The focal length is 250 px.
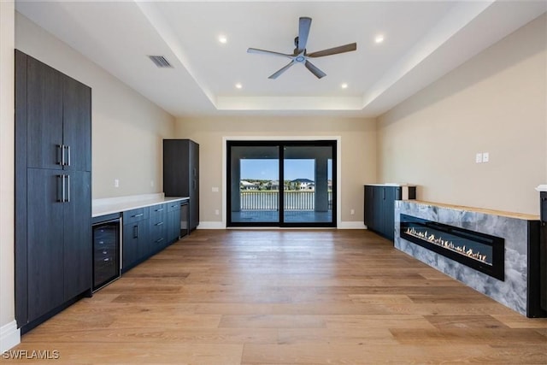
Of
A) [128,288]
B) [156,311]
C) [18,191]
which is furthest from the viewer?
[128,288]

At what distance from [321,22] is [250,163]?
14.0ft

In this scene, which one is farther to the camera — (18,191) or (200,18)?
(200,18)

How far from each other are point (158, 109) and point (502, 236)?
6304 millimetres

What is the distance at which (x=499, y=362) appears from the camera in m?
1.80

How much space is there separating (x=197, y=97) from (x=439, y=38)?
4.10m

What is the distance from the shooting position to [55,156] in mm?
2303

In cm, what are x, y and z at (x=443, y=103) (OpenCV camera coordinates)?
(275, -129, 409)

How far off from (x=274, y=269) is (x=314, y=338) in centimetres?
157

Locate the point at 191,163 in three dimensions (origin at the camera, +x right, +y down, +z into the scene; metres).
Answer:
(-1.96, -0.45, 6.07)

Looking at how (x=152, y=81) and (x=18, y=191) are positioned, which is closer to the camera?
(x=18, y=191)

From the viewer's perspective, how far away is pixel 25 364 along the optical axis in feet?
5.87

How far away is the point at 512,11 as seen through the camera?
250cm

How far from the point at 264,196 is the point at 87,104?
4.74 m

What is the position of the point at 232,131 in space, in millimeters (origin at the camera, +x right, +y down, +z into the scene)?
(-1095, -1355, 6668)

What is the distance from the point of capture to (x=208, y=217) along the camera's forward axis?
6.73 metres

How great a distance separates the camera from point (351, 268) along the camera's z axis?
367cm

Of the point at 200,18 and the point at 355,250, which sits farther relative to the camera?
the point at 355,250

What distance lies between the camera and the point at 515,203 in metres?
2.82

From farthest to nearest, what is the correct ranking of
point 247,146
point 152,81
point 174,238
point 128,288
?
point 247,146
point 174,238
point 152,81
point 128,288

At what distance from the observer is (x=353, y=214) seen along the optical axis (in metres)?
6.73

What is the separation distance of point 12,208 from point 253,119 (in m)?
5.26

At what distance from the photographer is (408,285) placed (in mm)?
3098
